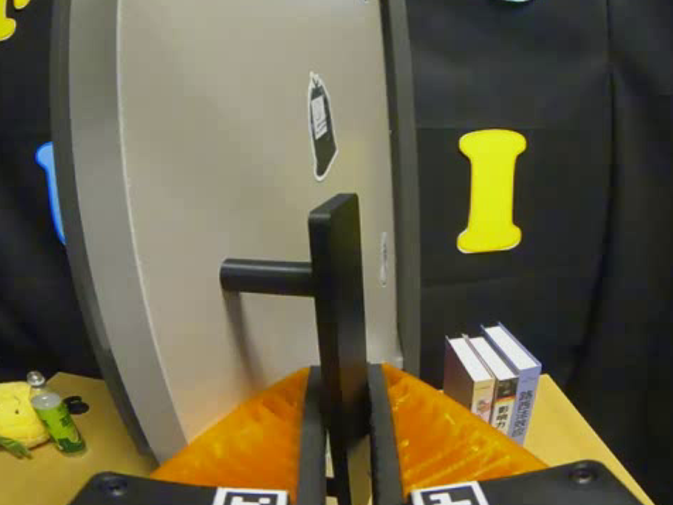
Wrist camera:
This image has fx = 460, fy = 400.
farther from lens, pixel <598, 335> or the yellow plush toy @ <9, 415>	Pixel <598, 335>
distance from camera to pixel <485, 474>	8.8 cm
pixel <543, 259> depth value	100.9 cm
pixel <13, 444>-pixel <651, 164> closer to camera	Pixel <13, 444>
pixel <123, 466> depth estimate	68.8 cm
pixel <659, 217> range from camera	83.4 cm
